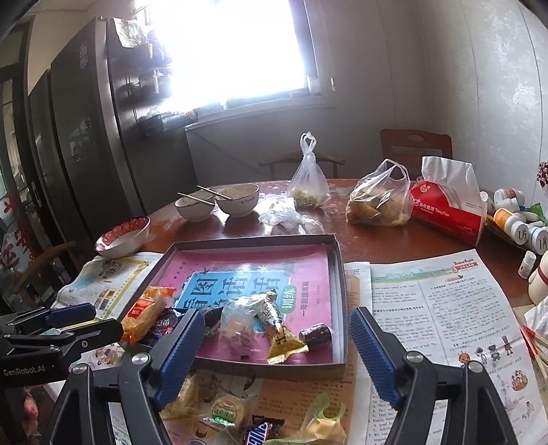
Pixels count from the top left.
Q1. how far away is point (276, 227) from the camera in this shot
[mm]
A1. Depth: 508 millimeters.

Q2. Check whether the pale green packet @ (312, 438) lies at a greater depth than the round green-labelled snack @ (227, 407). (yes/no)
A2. no

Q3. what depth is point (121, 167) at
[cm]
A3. Looks like 83.8 centimeters.

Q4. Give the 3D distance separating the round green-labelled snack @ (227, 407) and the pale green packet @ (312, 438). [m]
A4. About 0.083 meters apart.

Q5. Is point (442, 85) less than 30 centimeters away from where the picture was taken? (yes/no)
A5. no

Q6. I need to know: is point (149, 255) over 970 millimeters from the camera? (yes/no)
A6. no

